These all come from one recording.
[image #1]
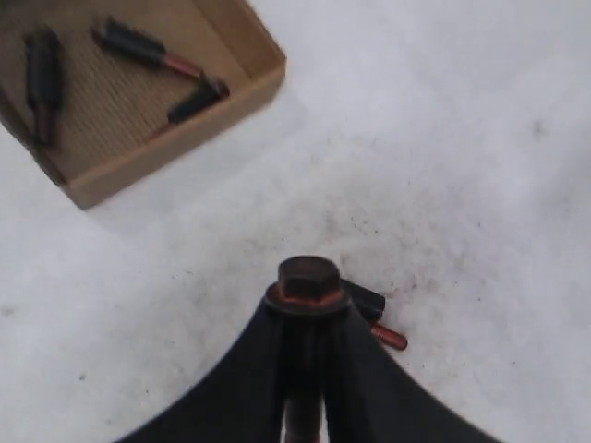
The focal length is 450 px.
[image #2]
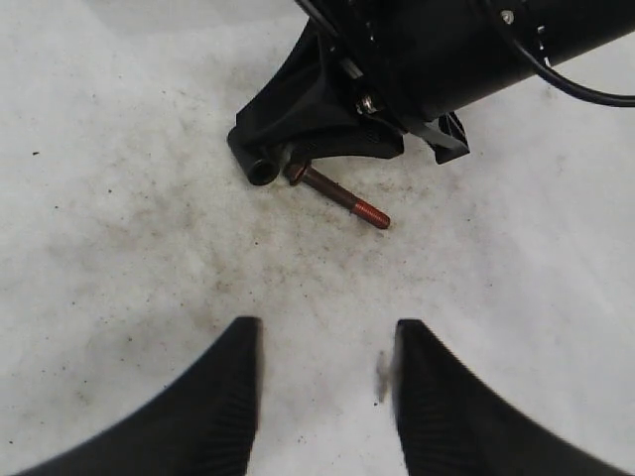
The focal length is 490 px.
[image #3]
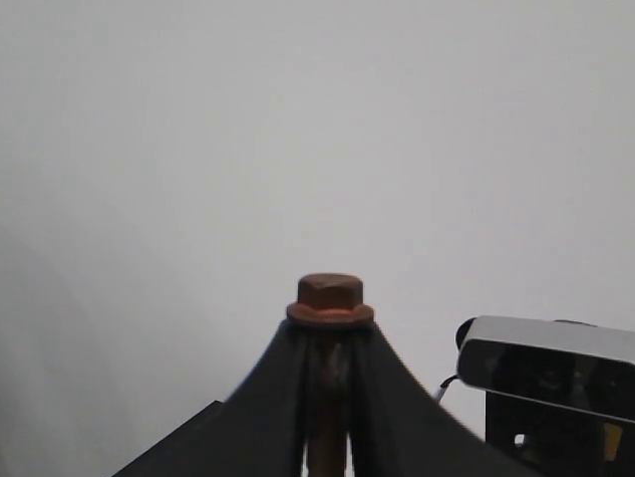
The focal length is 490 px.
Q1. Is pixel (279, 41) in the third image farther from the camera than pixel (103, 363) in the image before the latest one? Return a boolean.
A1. true

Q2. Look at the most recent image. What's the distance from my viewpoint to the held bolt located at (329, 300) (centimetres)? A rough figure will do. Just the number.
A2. 11

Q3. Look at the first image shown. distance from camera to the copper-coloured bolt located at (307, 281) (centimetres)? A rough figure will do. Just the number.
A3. 12

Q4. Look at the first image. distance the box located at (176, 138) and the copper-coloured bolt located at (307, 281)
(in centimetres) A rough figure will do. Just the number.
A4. 21

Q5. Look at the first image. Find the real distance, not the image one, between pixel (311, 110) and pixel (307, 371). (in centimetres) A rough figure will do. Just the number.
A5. 29

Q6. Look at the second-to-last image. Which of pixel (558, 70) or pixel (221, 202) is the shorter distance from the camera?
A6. pixel (221, 202)

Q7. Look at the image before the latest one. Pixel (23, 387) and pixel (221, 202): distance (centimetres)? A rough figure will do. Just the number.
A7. 12

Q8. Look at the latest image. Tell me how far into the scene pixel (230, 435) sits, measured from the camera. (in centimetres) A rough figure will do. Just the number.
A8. 7

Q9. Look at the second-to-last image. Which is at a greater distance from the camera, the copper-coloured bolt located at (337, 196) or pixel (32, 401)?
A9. copper-coloured bolt located at (337, 196)

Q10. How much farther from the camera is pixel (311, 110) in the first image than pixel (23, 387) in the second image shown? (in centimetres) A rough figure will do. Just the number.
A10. 18

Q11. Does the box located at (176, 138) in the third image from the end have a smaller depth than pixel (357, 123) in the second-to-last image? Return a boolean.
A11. false

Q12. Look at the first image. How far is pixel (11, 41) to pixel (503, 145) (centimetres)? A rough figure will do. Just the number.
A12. 40

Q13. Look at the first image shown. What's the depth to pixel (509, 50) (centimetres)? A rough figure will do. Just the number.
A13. 46

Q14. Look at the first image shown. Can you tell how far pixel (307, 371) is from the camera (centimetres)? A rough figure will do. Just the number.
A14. 12

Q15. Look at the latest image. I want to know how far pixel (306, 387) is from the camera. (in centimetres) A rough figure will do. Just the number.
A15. 11

